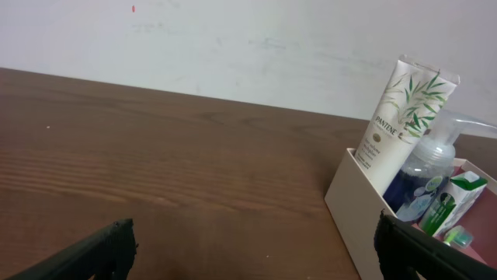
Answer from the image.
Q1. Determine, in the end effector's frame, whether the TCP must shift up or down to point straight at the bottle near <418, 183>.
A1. down

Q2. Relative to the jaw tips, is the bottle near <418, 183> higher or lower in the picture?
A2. Higher.

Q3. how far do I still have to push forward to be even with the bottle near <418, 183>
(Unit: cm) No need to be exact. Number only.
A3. 17

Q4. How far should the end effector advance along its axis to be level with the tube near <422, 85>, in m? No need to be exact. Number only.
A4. 0.17

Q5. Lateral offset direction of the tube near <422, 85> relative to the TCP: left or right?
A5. right

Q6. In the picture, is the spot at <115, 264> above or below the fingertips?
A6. Below.

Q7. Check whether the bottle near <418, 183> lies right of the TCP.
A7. Yes.

